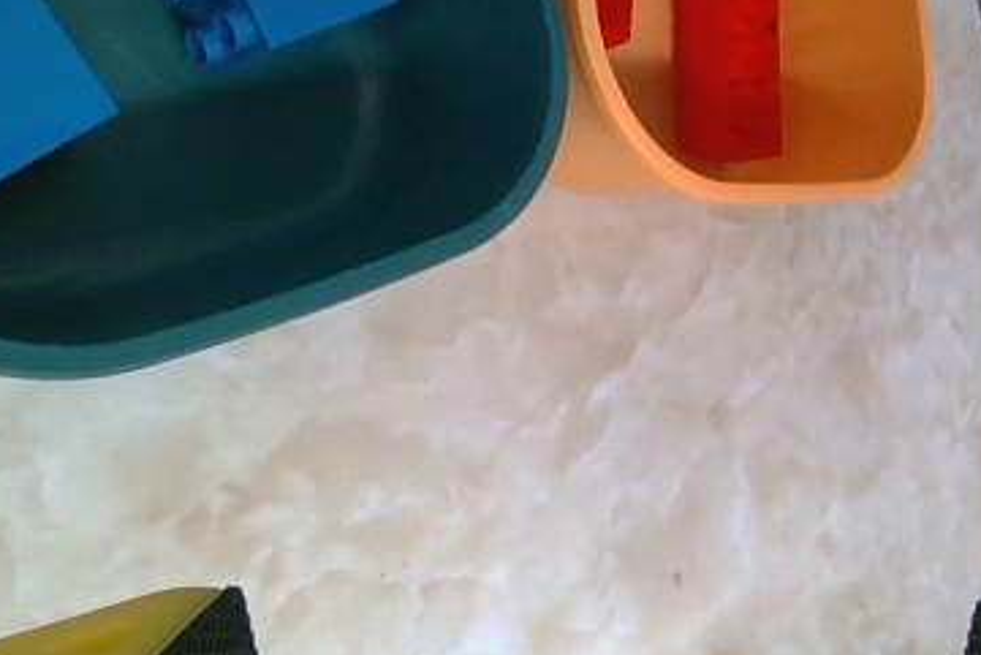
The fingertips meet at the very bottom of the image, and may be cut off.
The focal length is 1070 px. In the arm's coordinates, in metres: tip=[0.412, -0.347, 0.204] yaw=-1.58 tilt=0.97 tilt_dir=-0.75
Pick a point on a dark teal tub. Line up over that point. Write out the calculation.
Dark teal tub: pixel (248, 199)
Spot straight below the gripper: (2, 540)
Offset right in the image ≈ 0.045 m
Offset up in the image ≈ 0.080 m
Image right, in the arm's axes = (cos(yaw), sin(yaw)) = (cos(-1.58), sin(-1.58)) = (-0.009, -1.000)
Image up, in the arm's axes = (-sin(yaw), cos(yaw)) = (1.000, -0.009)
Move = offset right × image right + offset up × image up = 0.045 × (-0.009, -1.000) + 0.080 × (1.000, -0.009) = (0.080, -0.046) m
Target = tip + move = (0.412, -0.347) + (0.080, -0.046) = (0.492, -0.393) m
Length of the move = √(0.080² + (-0.046)²) = 0.092 m
Already lined up (within 0.02 m)? 0.092 ≥ 0.02, so no
